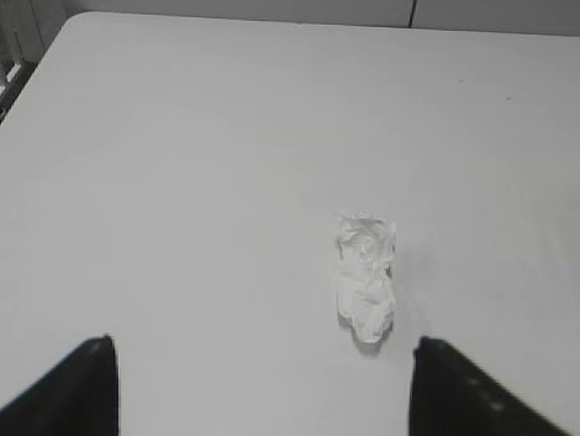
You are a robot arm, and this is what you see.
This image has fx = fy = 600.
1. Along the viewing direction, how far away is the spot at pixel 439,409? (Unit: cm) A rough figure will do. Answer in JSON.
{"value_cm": 10}
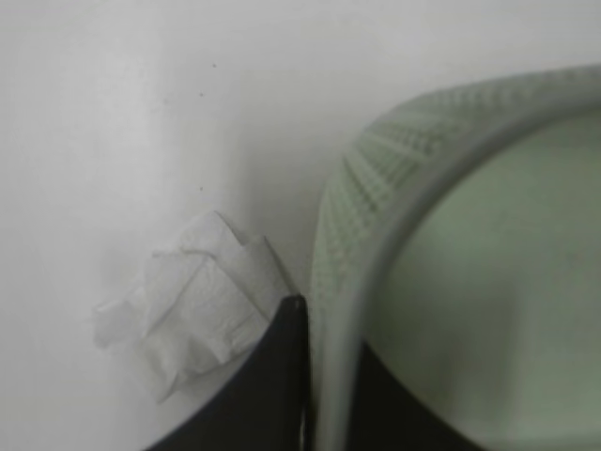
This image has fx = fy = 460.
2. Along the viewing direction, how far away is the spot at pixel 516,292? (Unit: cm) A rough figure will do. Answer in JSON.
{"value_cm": 16}
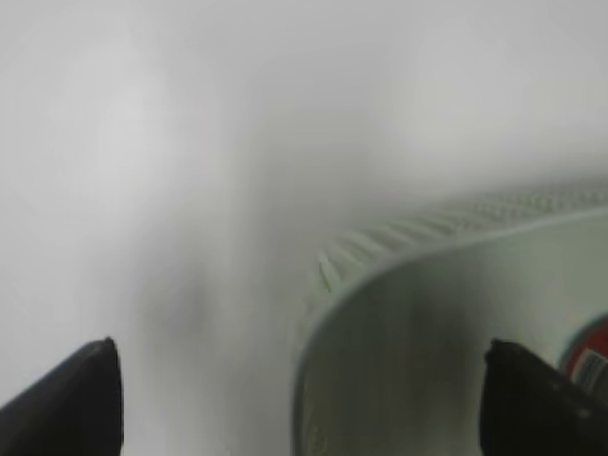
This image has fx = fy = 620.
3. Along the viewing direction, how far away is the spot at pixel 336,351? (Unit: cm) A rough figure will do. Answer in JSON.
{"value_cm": 22}
